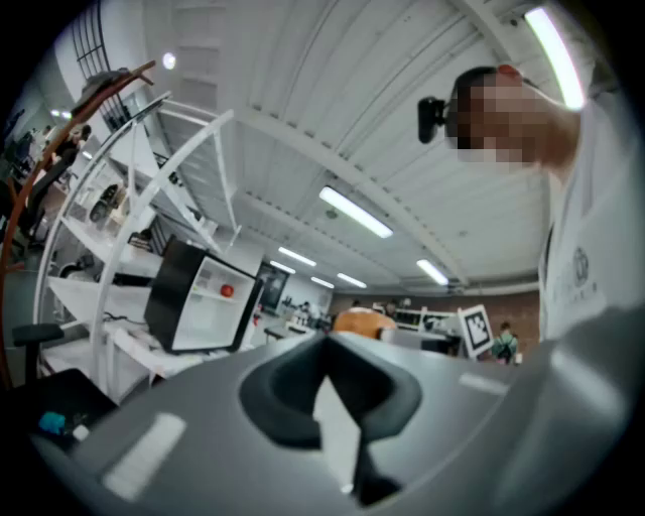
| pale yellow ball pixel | No pale yellow ball in this image |
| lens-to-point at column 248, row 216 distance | 3.86 metres |
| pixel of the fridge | column 197, row 302 |
